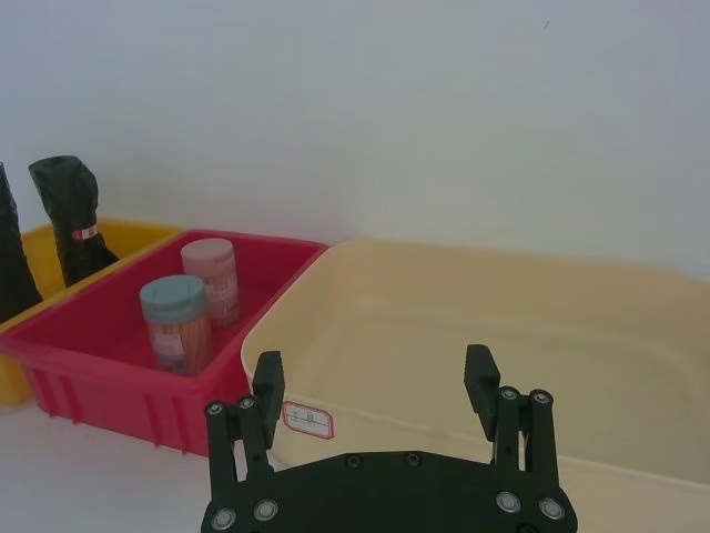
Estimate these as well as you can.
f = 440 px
**How much farther from the viewer is the point at (41,194) than the point at (180,381)?
[A] 5.6 in
[B] 9.4 in**
[A]

**How far into the scene is the point at (133,212), counting from the camera?
[A] 5.1 in
[B] 21.0 in
[C] 10.3 in**
[B]

**Which would the camera see as farther away: the point at (630,195) or the point at (673,454)?
[A] the point at (673,454)
[B] the point at (630,195)**
[B]

